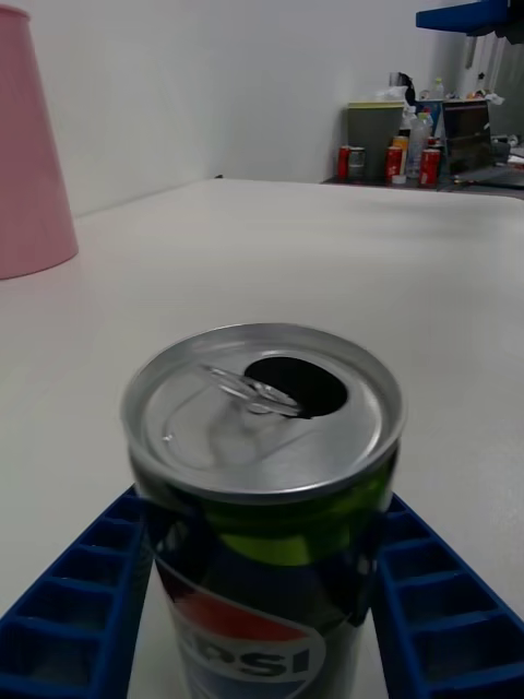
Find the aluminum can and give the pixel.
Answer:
(262, 410)

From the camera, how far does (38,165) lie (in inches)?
16.59

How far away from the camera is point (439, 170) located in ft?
4.858

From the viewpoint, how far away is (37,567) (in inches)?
6.39

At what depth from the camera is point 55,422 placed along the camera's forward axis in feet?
0.781

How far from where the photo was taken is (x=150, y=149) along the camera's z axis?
74.9 centimetres

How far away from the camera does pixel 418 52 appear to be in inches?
86.80

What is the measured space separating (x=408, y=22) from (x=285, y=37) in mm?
1292

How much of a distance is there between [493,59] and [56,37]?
165.21 inches

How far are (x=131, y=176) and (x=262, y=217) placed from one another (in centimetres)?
27.0

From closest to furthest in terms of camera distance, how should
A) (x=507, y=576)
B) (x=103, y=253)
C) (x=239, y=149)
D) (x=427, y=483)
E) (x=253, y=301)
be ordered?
(x=507, y=576), (x=427, y=483), (x=253, y=301), (x=103, y=253), (x=239, y=149)

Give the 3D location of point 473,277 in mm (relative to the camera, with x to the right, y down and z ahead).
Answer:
(202, -70, 405)

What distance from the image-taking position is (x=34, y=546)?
17.0 cm

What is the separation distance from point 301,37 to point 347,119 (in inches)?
17.81

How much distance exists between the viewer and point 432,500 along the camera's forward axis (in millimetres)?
184

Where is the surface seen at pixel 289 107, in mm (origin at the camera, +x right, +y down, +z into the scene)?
(80, -660, 1153)

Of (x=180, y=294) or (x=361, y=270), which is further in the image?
(x=361, y=270)

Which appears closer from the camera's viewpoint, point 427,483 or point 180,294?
point 427,483
